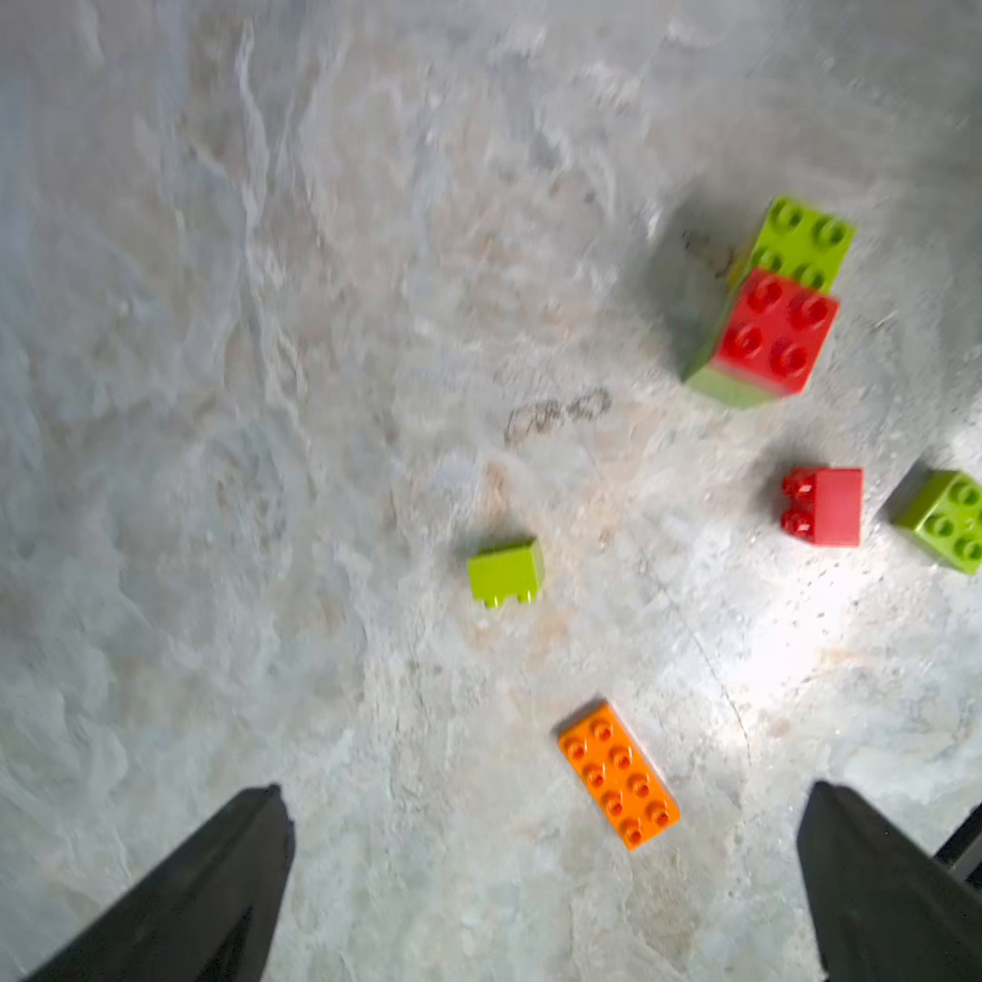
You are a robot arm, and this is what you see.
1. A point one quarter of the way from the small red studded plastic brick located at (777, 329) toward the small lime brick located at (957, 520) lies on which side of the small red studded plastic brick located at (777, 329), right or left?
right
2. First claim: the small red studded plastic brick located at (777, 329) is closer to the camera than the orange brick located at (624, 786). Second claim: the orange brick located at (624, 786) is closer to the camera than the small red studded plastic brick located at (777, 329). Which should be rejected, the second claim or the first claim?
the second claim
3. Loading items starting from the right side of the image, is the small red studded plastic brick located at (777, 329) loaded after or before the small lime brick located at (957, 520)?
after
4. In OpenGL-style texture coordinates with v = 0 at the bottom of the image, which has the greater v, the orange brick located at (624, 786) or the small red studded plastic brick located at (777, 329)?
the small red studded plastic brick
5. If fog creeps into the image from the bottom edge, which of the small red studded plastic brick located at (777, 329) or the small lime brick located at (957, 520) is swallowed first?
the small lime brick
